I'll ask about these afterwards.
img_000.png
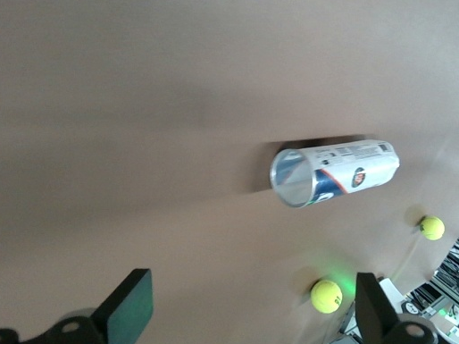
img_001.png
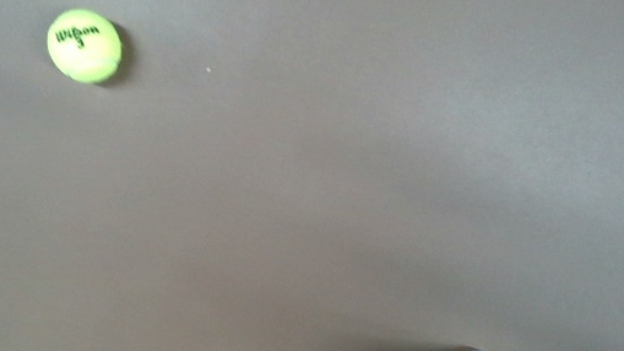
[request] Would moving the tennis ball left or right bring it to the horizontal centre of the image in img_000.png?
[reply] left
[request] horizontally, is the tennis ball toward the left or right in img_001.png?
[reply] left
